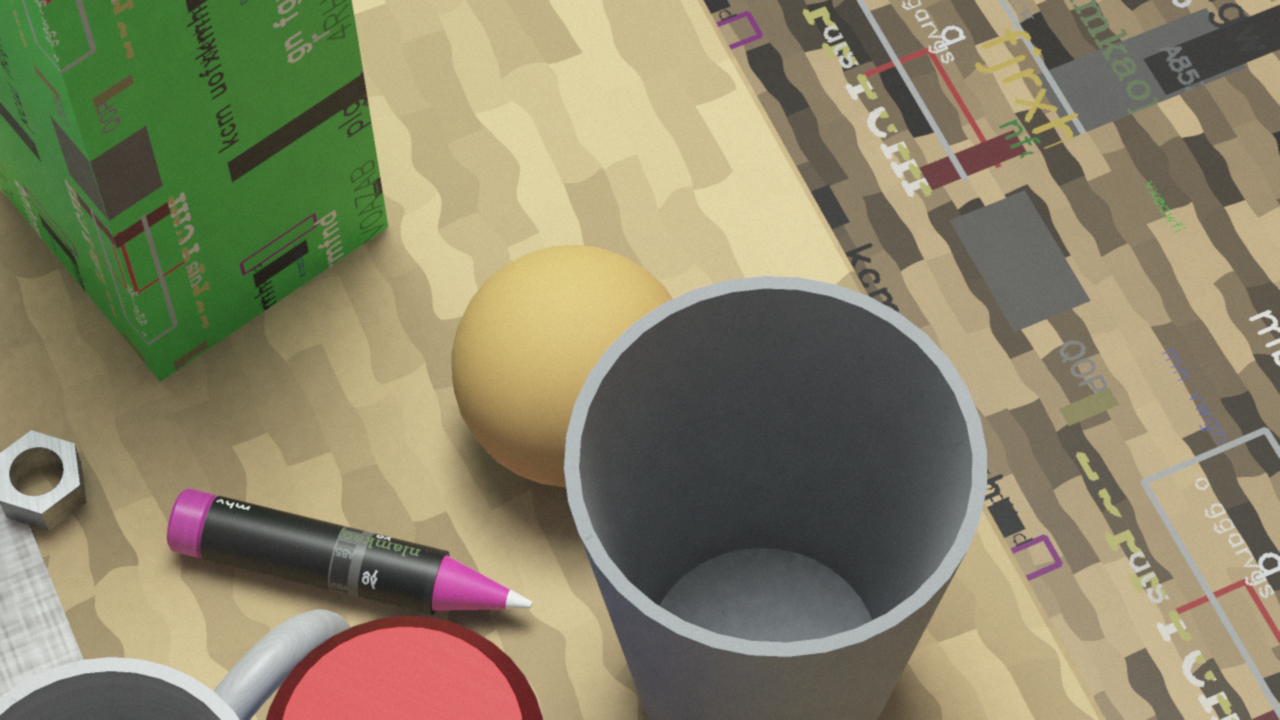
[INFO] the marker at 330,556 camera range (centimetres): 71.9
[INFO] pixel 316,155 camera range (centimetres): 72.7
[INFO] estimated depth of the ball at 542,348 (centimetres): 69.9
[INFO] viewer distance to pixel 878,645 (centimetres): 61.9
